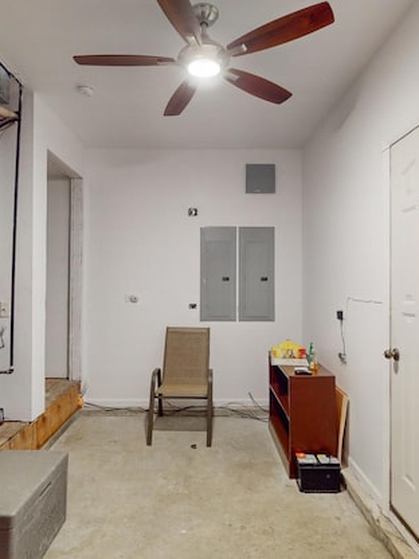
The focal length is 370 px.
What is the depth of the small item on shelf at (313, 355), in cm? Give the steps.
Endpoints: (310, 342), (315, 372)
Physical span ≈ 26.0 cm
Apparent span = √((315 - 310)² + (372 - 342)²) = 30 px
Depth = focal length · physical span / apparent span = 370 · 26.0 / 30 = 320.7 cm
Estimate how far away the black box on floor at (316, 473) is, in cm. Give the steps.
Endpoints: (296, 473), (341, 473)
Physical span ≈ 30.2 cm
Apparent span = 341 - 296 = 45 px
Depth = focal length · physical span / apparent span = 370 · 30.2 / 45 = 248.3 cm
